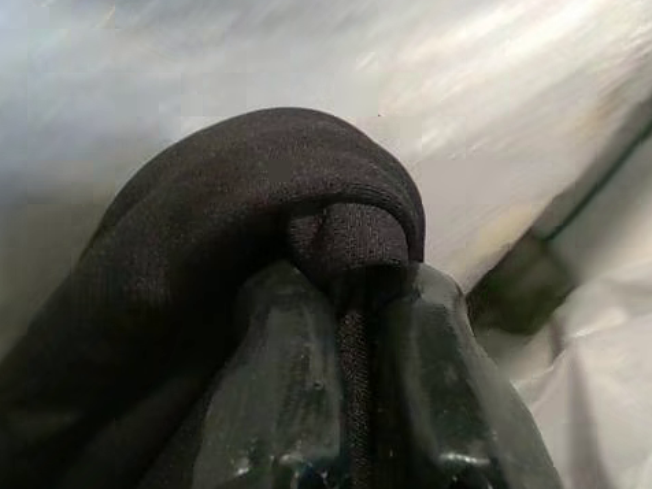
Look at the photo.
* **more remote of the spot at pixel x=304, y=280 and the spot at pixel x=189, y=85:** the spot at pixel x=189, y=85
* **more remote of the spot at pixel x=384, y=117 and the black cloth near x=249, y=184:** the spot at pixel x=384, y=117
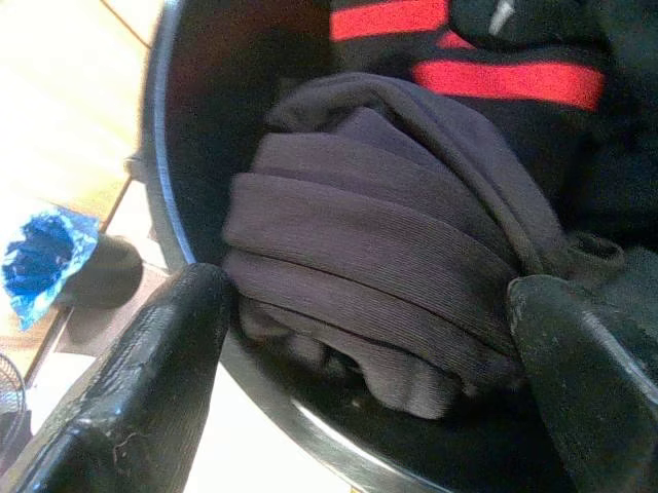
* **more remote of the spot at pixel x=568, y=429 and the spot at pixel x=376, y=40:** the spot at pixel x=376, y=40
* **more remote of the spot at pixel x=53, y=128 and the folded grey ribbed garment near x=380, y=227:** the spot at pixel x=53, y=128
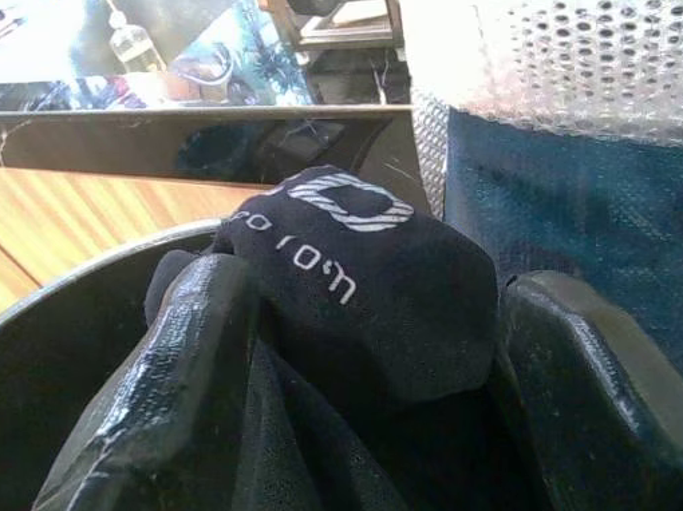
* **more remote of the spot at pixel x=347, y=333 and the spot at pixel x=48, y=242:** the spot at pixel x=48, y=242
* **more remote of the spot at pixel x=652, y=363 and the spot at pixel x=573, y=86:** the spot at pixel x=573, y=86
